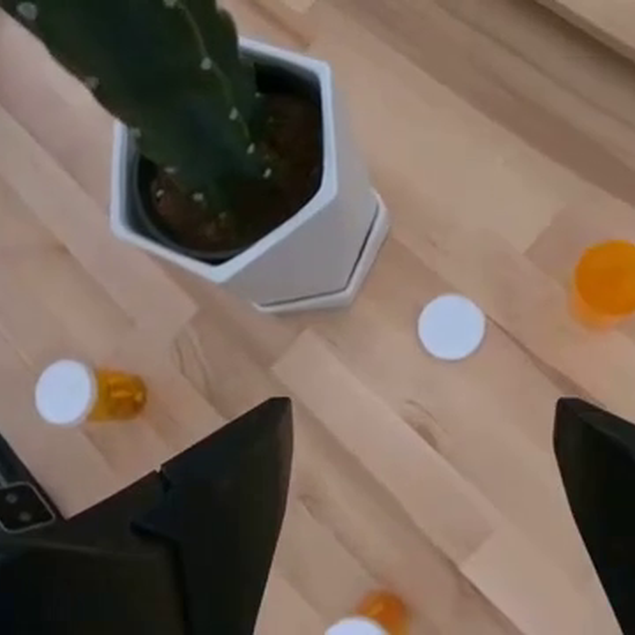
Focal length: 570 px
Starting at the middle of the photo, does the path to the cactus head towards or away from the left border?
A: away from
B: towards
B

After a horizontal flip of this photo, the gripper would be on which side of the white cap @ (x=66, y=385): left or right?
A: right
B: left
B

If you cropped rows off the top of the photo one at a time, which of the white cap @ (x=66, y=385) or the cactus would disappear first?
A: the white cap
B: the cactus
B

